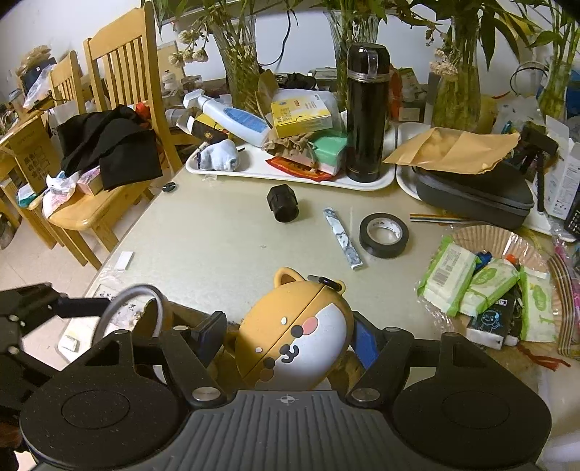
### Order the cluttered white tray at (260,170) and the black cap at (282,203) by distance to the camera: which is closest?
black cap

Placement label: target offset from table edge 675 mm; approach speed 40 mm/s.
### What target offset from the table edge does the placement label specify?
The placement label specifies a target offset of 675 mm from the table edge.

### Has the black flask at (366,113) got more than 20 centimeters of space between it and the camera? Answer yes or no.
Yes

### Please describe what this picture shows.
A black gripper holds an orange animal-faced object over a cluttered table bearing assorted household items, with wooden chairs and glass vases of greenery in the background.

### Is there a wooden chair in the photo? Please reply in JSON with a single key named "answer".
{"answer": "yes"}

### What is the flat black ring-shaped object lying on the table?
A roll of black tape

